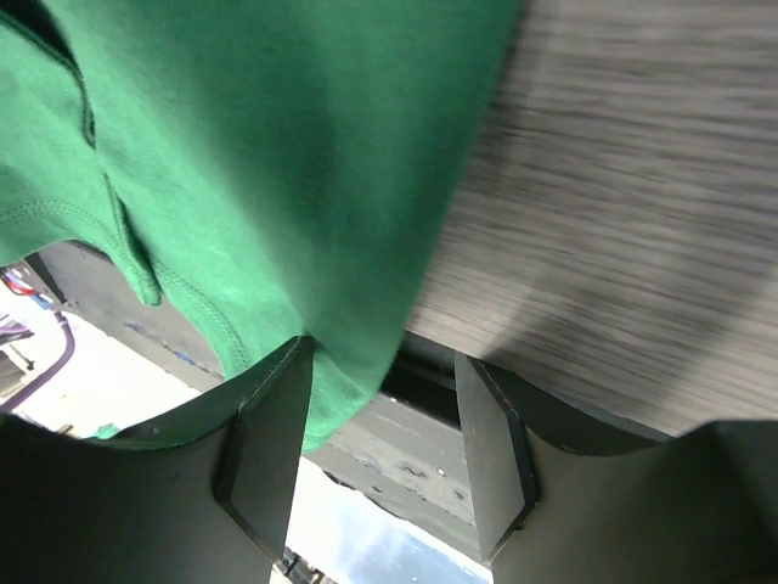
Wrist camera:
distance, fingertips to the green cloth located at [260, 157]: 0.07 m
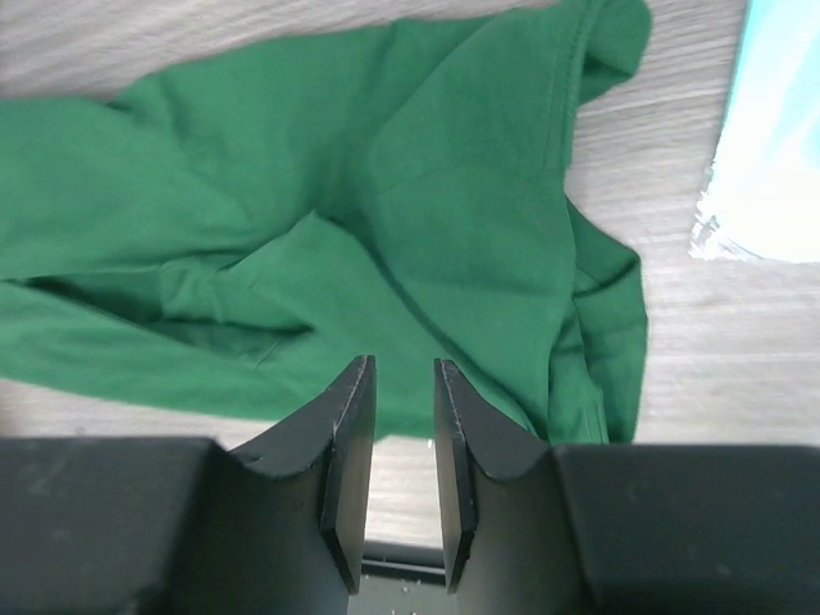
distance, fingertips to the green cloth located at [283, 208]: 0.18 m
